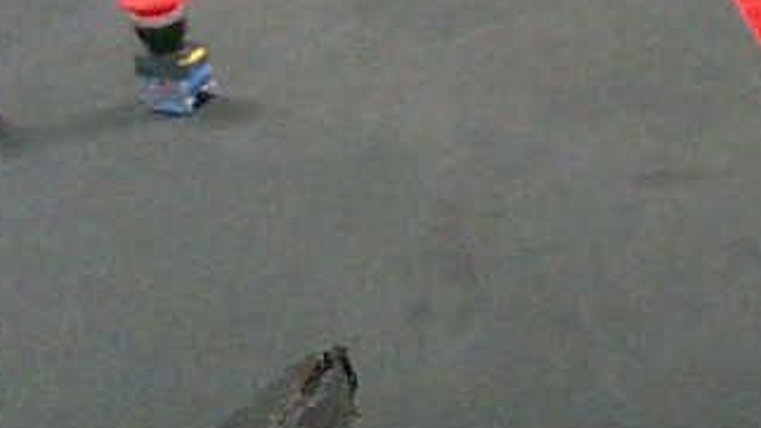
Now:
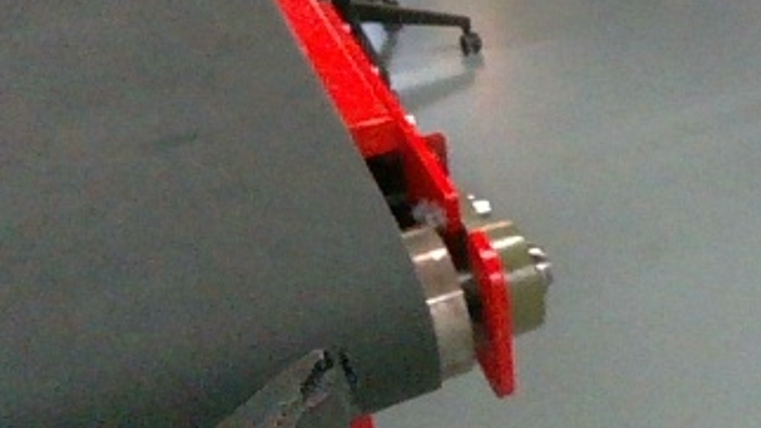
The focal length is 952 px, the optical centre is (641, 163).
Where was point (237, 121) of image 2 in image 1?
[729, 162]
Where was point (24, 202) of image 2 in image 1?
[532, 217]
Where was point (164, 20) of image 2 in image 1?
[639, 30]
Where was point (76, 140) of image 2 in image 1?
[573, 155]
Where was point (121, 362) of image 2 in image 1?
out of view
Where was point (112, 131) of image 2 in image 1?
[606, 150]
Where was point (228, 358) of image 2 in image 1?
out of view
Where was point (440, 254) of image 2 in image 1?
out of view
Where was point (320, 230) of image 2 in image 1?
out of view
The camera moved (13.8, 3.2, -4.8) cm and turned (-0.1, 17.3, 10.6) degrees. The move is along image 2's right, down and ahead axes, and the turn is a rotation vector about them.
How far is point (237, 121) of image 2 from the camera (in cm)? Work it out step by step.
In image 1: (729, 162)
Lens distortion: small
Without the rotation = (729, 162) rotated by (0.1, -17.3, -10.6) degrees = (438, 171)
Shift in x = 438 - 237 = 201 px
Pixels from centre = 438 - 641 = -203 px
Depth = (focal length * move right - pixels from centre * move ahead) / shift = (952 * 13.8 - (-203) * (-4.8)) / 201 = (13137.6 - 974.4) / 201 = 12163.2 / 201 = 60.5 cm
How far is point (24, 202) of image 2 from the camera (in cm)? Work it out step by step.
In image 1: (532, 217)
Lens distortion: small
Without the rotation = (532, 217) rotated by (0.1, -17.3, -10.6) degrees = (236, 269)
Shift in x = 236 - 24 = 212 px
Pixels from centre = 236 - 641 = -405 px
Depth = (focal length * move right - pixels from centre * move ahead) / shift = (952 * 13.8 - (-405) * (-4.8)) / 212 = (13137.6 - 1944) / 212 = 11193.6 / 212 = 52.8 cm
